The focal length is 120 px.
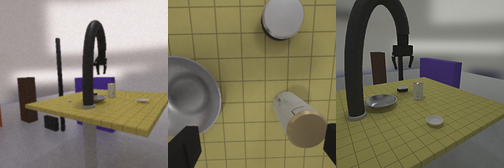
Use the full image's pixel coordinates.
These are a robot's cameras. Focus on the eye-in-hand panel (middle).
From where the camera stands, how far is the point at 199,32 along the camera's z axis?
265 millimetres

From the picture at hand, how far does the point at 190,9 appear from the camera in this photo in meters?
0.256

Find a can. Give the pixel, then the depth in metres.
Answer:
(299, 120), 0.177 metres

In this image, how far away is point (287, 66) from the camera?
283mm

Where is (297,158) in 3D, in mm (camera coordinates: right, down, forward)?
(129, 211, 332)

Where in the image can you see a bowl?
(191, 96)

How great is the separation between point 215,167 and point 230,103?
19.7cm

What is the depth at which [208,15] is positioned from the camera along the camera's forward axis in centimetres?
25.9

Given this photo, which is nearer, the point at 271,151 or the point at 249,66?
the point at 249,66

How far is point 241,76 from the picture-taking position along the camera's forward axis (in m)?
0.285

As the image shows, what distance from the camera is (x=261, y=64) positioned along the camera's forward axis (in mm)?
281

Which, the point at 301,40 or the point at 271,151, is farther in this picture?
the point at 271,151

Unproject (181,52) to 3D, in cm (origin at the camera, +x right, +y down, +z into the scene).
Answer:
(-16.4, -7.2, 27.2)

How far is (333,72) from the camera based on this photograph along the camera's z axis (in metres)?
0.288

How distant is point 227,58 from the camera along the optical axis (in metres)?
0.277

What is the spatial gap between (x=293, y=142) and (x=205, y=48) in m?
0.259

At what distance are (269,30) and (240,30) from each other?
70 millimetres

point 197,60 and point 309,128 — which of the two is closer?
point 309,128

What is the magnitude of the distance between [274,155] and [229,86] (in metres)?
0.230
